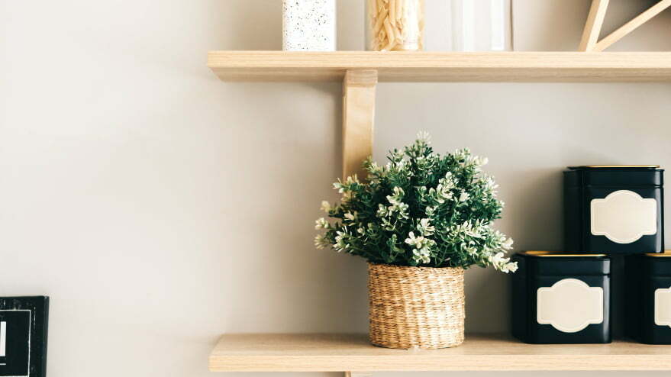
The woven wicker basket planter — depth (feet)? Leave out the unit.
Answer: 3.9
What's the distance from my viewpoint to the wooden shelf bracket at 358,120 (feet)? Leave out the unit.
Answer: 4.1
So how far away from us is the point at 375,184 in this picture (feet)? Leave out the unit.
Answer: 3.9
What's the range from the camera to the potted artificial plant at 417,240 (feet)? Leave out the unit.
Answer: 3.8
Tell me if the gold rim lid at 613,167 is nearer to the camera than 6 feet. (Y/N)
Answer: Y
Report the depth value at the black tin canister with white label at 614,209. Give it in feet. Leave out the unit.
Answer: 4.1
